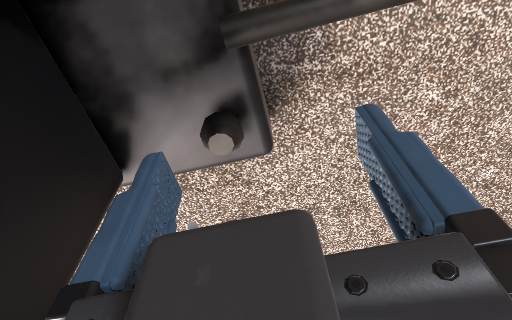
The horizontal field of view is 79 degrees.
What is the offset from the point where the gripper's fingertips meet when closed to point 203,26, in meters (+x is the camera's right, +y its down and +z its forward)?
(-0.031, -0.068, 0.010)

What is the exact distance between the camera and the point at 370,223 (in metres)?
0.329

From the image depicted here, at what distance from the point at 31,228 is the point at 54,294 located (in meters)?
0.031

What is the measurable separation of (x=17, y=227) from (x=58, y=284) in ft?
0.109

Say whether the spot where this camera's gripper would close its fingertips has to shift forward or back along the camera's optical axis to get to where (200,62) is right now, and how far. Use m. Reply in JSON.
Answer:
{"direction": "forward", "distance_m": 0.021}

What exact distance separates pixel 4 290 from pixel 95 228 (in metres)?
0.060

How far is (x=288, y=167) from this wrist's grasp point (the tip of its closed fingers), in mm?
130

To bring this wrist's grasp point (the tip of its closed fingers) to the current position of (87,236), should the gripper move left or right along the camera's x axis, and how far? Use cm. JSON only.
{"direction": "left", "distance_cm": 9.3}

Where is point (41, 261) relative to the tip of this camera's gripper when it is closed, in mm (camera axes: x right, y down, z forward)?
(-96, 48, -23)

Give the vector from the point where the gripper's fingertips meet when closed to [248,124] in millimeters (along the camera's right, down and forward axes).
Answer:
(-8, -19, 45)

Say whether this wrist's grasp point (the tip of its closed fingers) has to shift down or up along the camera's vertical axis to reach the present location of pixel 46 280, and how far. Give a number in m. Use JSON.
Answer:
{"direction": "down", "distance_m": 0.056}

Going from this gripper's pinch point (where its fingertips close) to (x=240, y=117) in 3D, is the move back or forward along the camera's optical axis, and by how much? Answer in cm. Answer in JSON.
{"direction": "forward", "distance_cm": 4.2}

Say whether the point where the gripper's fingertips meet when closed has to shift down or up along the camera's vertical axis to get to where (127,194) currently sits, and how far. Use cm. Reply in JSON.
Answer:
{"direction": "down", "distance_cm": 1.8}

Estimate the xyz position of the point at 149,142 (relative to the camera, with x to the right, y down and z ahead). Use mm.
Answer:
(-71, -12, 208)

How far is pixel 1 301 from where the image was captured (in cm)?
11.5

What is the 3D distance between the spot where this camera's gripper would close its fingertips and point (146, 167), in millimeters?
56

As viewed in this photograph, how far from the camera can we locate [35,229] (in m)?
0.136

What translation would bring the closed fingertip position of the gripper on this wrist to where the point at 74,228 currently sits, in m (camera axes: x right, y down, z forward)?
(-0.095, 0.039, 0.001)

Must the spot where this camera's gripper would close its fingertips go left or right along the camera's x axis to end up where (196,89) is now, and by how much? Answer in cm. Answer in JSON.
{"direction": "left", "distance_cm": 3.9}

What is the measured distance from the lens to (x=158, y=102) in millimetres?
192
